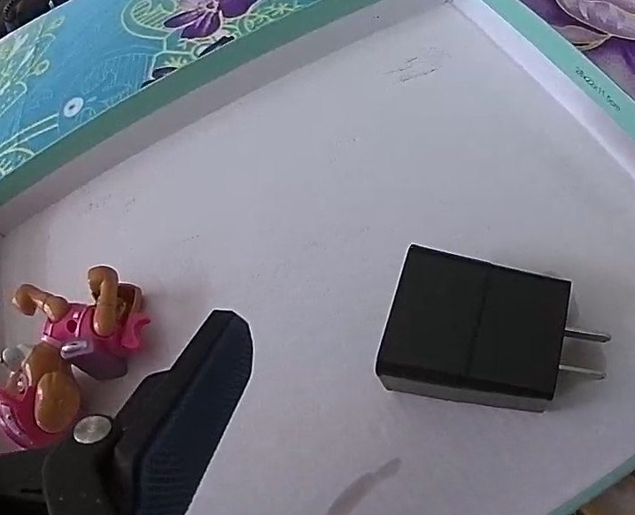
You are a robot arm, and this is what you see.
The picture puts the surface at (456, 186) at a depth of 0.205 m.
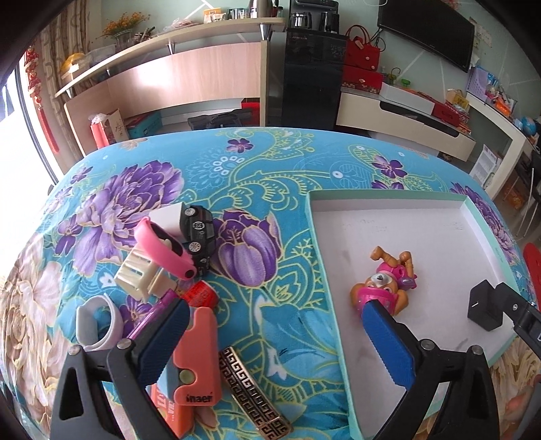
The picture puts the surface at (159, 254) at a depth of 0.138 m.
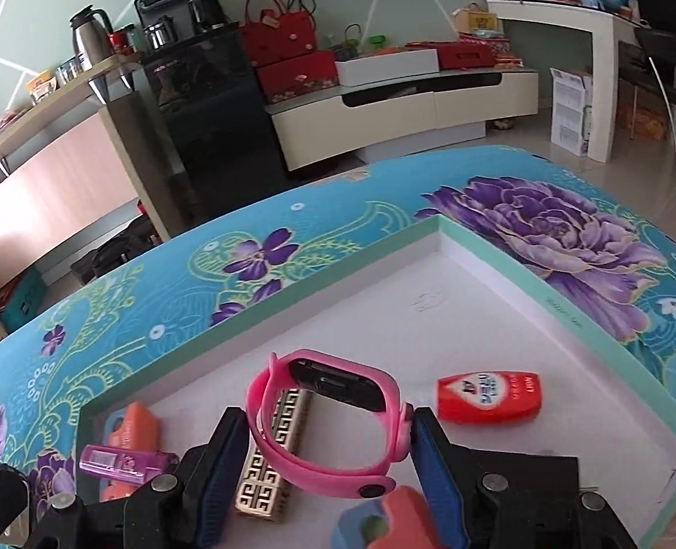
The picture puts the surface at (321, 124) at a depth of 1.194 m.
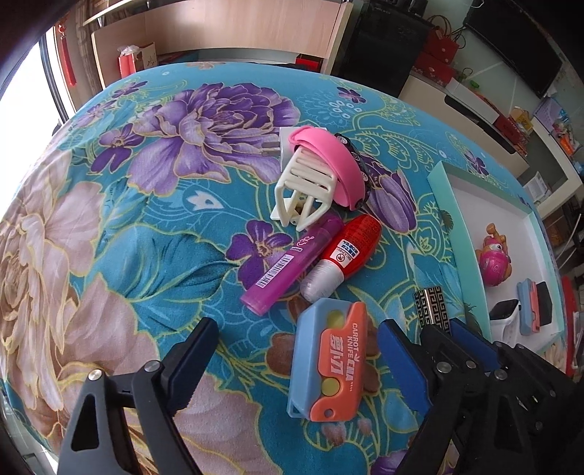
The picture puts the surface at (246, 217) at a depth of 0.152 m.
